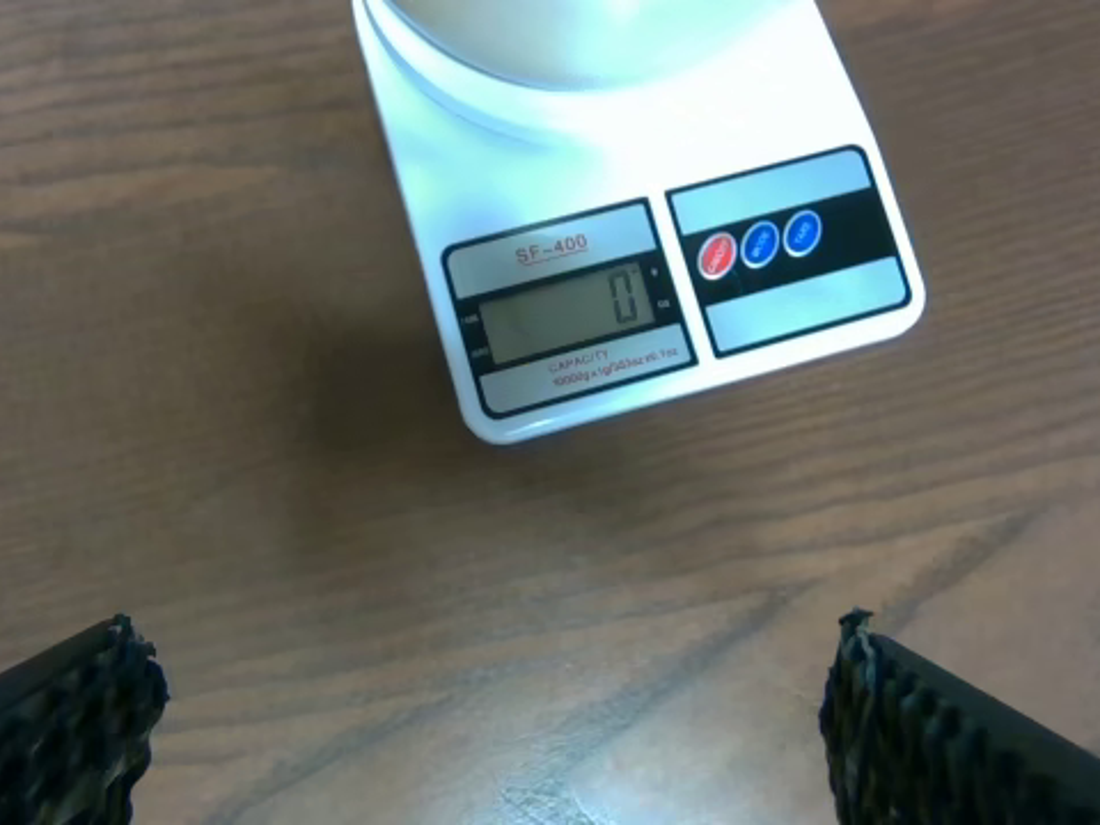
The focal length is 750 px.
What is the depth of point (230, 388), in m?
0.238
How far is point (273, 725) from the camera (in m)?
0.216
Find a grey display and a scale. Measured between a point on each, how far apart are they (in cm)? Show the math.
Grey display: pixel (587, 308), depth: about 22.7 cm
Scale: pixel (663, 241), depth: about 23.0 cm
Gap across the image: about 3.2 cm
Depth gap = 23.0 - 22.7 = 0.3 cm
Distance = sqrt(gap across the image^2 + depth gap^2) = sqrt(3.2^2 + 0.3^2) = 3.2 cm
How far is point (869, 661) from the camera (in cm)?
9.2
